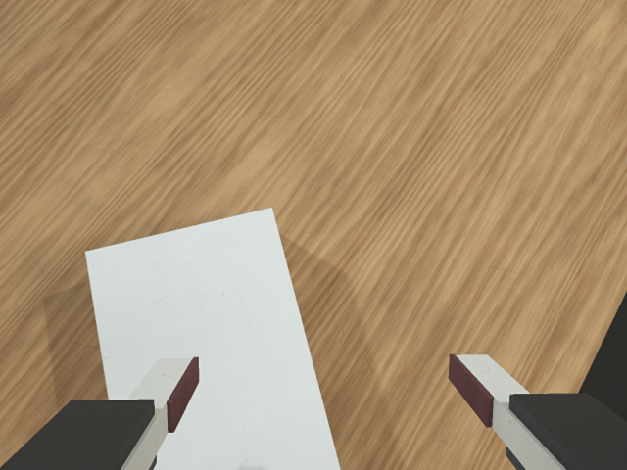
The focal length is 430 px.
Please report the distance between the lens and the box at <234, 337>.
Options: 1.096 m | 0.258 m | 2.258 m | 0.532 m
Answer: 0.258 m
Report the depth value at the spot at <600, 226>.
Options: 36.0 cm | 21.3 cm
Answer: 36.0 cm
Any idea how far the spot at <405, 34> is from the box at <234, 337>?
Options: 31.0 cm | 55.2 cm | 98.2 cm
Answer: 31.0 cm
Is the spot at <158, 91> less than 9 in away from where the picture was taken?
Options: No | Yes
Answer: No
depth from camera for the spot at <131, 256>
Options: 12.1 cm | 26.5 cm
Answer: 26.5 cm
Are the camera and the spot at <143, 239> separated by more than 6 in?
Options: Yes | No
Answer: Yes
